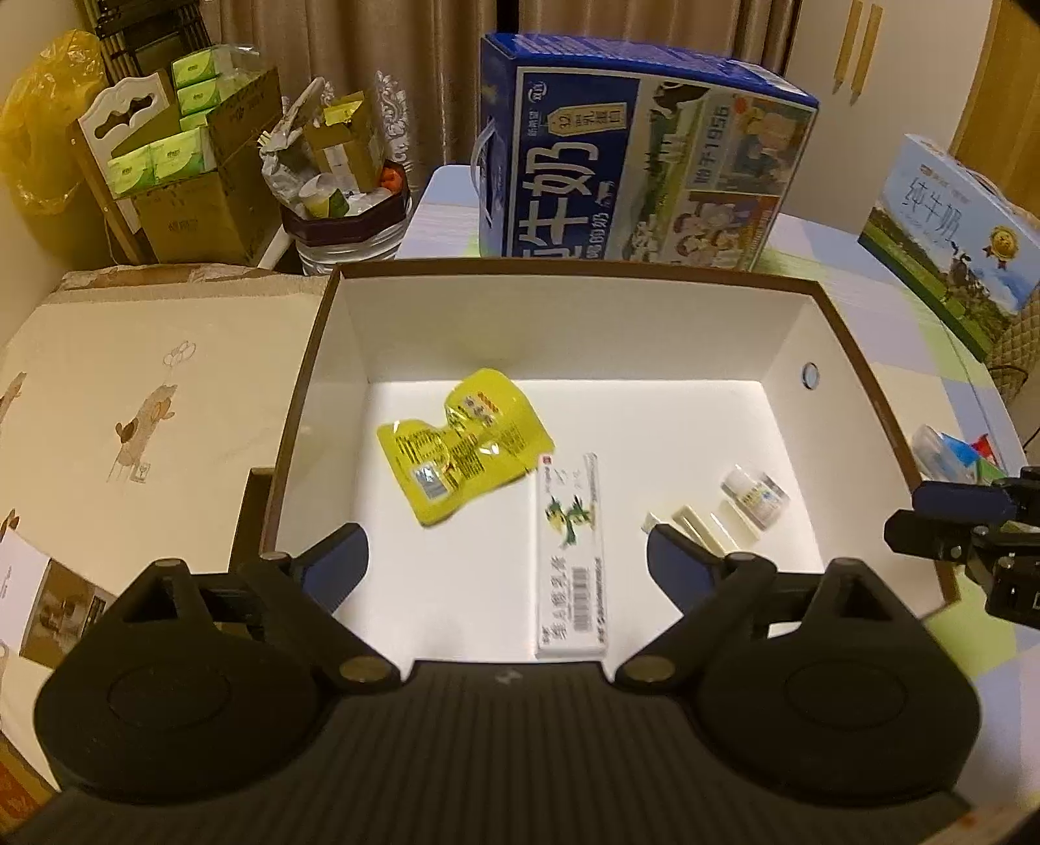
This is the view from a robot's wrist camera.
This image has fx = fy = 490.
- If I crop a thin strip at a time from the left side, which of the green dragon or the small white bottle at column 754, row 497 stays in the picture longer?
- The small white bottle.
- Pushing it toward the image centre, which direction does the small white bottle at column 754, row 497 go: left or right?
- Left.
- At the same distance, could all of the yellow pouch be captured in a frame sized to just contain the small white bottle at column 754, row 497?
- No.
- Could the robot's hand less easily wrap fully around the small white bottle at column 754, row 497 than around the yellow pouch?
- No.
